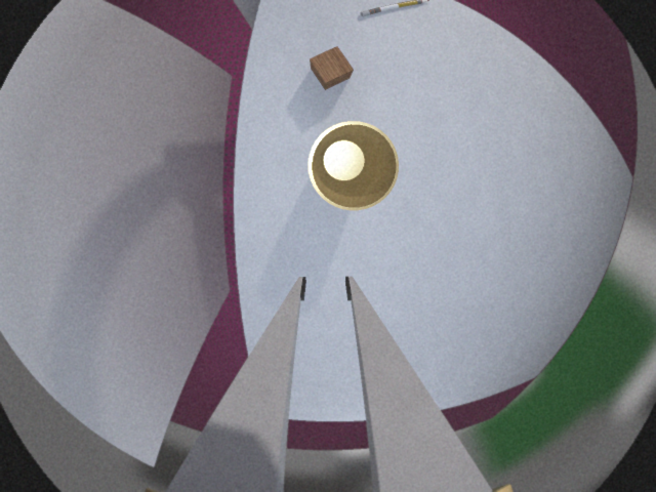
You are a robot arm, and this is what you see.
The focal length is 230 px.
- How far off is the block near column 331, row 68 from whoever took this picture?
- 21.6 cm.
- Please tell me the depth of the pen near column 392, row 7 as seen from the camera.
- 19.1 cm or so.
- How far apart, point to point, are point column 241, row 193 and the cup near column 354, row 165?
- Estimated: 17.2 cm.
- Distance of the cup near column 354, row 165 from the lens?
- The depth is 30.4 cm.
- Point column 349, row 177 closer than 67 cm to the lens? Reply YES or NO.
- YES
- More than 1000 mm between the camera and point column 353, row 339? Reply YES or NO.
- NO
